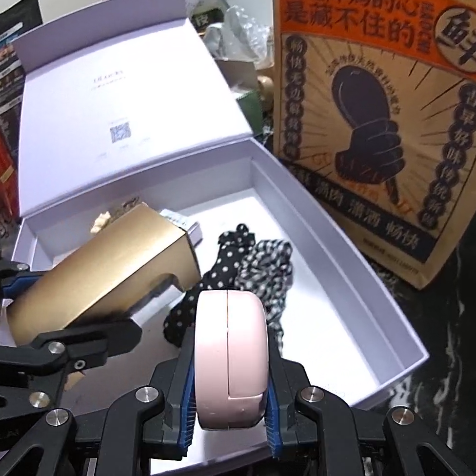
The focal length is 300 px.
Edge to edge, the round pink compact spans 2.0 centimetres.
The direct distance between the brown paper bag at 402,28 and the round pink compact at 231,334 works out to 16.5 centimetres.
